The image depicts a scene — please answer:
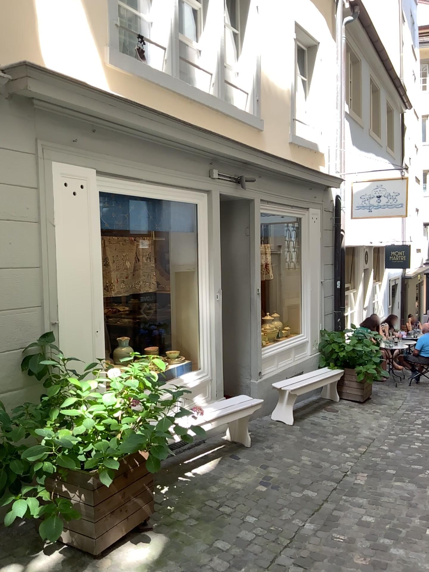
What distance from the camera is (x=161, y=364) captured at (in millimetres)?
3182

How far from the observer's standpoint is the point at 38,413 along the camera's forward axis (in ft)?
9.53

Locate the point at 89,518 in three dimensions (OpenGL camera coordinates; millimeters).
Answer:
(-726, -1348, -2744)

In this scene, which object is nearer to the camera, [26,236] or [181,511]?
[26,236]

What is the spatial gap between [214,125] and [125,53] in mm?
1224

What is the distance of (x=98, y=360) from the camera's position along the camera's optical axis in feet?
11.6

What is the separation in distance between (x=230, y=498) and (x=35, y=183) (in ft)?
8.89

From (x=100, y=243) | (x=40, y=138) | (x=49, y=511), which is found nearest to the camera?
(x=49, y=511)

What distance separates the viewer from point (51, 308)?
132 inches

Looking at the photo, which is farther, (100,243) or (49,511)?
(100,243)

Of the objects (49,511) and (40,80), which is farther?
(40,80)

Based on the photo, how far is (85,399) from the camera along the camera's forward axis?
2789 millimetres

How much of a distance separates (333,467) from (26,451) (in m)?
2.85

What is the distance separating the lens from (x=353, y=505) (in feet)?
12.0

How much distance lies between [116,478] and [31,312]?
1.23 meters

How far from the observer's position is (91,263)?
3.69 meters

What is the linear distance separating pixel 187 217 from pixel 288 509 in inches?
112

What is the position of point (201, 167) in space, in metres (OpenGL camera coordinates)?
(-0.15, 1.19, -4.84)

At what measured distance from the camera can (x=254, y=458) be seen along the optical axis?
4.54 metres

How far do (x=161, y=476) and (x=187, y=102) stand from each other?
11.2 ft

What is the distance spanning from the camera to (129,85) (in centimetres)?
394

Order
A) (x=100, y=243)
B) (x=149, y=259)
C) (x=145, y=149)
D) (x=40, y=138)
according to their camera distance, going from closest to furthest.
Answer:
(x=40, y=138) < (x=100, y=243) < (x=145, y=149) < (x=149, y=259)

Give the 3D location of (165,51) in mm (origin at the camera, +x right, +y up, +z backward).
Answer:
(-481, 2239, -4582)
